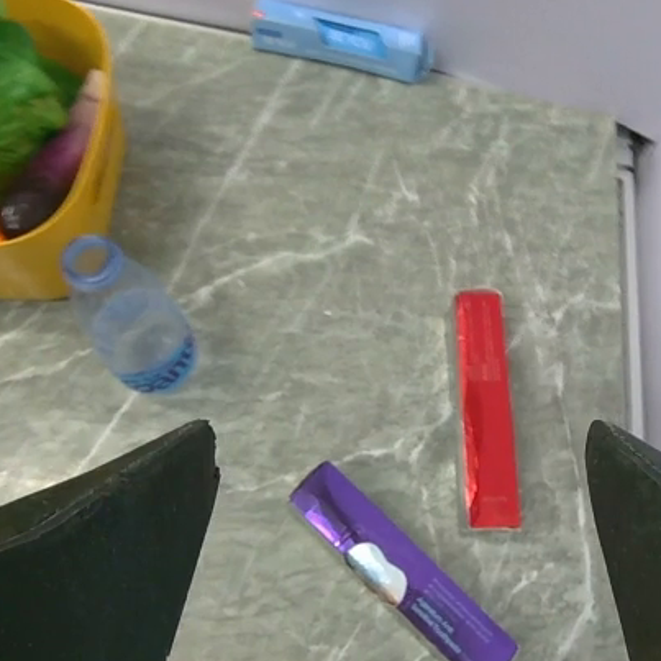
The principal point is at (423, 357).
**What translation vector, in centimeters, points from the camera to the bottle? Axes: x right, y up, z backward.**
[-17.8, 1.8, -40.3]

